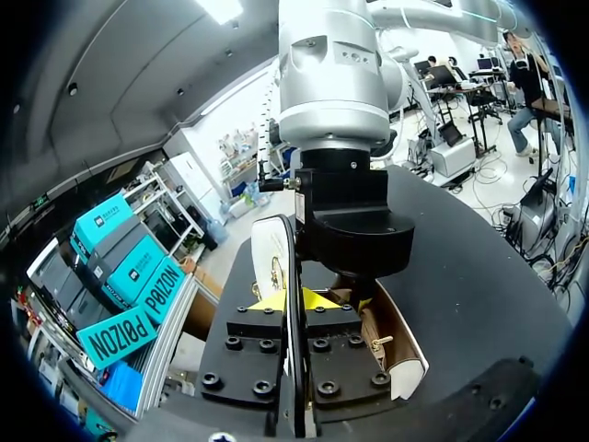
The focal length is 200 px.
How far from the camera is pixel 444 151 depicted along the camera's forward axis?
1.255 metres

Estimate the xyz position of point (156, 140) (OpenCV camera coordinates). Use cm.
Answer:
(-372.2, -213.2, 400.0)

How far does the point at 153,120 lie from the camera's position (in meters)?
3.472

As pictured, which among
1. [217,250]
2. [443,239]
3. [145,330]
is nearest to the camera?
[443,239]

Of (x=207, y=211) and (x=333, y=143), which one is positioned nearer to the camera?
(x=333, y=143)

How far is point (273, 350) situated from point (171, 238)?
3.651 m

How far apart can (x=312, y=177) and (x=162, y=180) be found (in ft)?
14.628

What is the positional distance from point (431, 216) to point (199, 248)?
157.39 inches

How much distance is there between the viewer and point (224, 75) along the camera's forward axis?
11.841ft

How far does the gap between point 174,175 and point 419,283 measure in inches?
177.85

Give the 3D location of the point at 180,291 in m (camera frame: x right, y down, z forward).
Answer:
(-0.551, 0.351, 0.785)

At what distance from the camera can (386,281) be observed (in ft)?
0.994

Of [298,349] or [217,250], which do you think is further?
[217,250]

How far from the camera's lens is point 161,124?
386.7cm

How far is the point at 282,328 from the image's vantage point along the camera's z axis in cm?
7.4

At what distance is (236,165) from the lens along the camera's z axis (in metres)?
4.925

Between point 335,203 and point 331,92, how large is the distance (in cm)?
8.0

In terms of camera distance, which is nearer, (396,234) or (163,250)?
(396,234)

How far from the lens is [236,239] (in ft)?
11.008

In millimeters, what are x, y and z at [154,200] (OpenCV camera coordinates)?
(-2462, -331, 2773)

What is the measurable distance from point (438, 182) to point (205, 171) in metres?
4.846

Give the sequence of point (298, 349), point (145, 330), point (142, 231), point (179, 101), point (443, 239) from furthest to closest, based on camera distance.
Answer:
point (179, 101), point (142, 231), point (145, 330), point (443, 239), point (298, 349)

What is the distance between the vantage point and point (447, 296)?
0.206 meters
